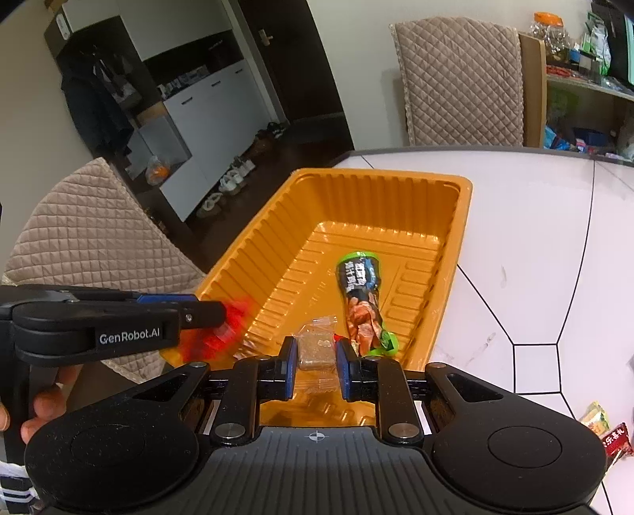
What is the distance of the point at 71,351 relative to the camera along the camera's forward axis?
84 millimetres

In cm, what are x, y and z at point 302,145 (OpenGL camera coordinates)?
(-12.9, 112.7, -242.1)

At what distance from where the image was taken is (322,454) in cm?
5.1

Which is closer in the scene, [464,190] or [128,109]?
[464,190]

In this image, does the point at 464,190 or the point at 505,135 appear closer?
the point at 464,190

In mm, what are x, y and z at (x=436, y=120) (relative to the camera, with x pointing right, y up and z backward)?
(421, 538, -878)

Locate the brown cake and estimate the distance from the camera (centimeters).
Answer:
[315, 351], 13.6 centimeters

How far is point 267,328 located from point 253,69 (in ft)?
9.85

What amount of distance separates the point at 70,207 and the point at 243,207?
1.47 metres

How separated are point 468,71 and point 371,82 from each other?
1.550ft

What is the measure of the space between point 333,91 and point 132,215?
241.5 cm

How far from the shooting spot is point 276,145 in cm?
261.0

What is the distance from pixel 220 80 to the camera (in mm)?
2050

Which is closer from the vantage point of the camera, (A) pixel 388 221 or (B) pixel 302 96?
(A) pixel 388 221

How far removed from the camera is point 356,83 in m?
1.09

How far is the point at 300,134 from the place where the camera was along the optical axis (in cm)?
261.5

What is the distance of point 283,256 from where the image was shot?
1.120ft

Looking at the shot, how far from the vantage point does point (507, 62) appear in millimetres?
618
